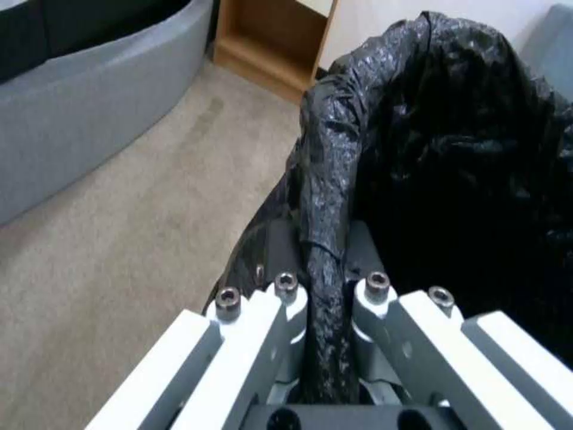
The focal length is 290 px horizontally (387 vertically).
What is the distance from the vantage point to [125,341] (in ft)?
1.516

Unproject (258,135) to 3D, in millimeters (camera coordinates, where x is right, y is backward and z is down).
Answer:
(-94, -956, -191)

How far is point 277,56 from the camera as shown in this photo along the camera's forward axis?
4.043ft

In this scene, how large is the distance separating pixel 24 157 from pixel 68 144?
0.078 meters

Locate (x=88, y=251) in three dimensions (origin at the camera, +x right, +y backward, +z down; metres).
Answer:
(-0.364, -0.526, 0.052)

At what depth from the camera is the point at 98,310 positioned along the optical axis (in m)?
0.474

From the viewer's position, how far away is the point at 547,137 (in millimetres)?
169

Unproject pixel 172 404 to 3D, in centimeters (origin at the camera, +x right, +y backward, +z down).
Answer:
(-2.6, -6.4, 3.2)

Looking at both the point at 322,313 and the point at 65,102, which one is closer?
the point at 322,313

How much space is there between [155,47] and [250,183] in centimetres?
33.7

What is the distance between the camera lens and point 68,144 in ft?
1.812

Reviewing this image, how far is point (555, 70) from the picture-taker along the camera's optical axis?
45.13 inches

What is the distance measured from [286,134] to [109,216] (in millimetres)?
601

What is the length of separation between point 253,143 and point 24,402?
0.688m

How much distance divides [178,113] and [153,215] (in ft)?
1.106

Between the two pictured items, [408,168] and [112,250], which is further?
[112,250]

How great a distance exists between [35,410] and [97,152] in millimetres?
394

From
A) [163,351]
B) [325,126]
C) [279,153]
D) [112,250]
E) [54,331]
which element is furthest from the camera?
[279,153]

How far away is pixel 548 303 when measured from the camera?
0.665 ft

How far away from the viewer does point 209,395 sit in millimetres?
60

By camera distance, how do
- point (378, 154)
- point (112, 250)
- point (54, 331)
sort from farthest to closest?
1. point (112, 250)
2. point (54, 331)
3. point (378, 154)

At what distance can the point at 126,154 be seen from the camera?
70.1 centimetres

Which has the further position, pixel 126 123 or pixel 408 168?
pixel 126 123
